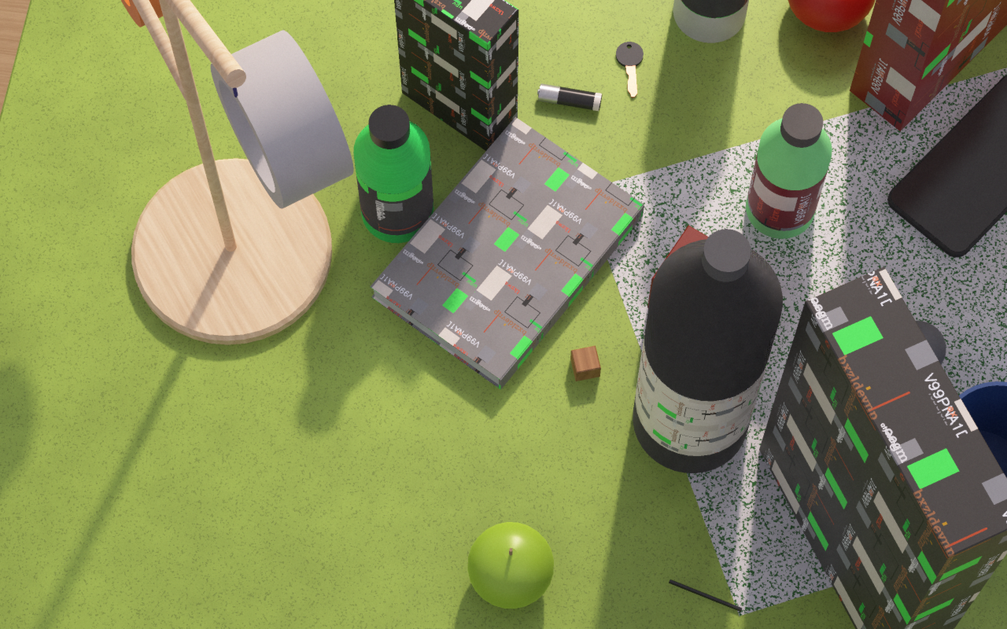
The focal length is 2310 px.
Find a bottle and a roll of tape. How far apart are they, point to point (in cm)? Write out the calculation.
Bottle: pixel (789, 173), depth: about 171.2 cm
Roll of tape: pixel (285, 121), depth: about 136.8 cm
Difference in the image plane: about 34.1 cm
Depth difference = 171.2 - 136.8 = 34.4 cm
Total distance = sqrt(difference in the image plane^2 + depth difference^2) = sqrt(34.1^2 + 34.4^2) = 48.4 cm
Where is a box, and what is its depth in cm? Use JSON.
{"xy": [461, 62], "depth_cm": 173.3}
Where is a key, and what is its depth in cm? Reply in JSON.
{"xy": [630, 63], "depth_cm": 186.8}
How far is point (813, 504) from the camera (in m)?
1.66
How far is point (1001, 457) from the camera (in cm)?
173.7
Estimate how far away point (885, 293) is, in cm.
147.9
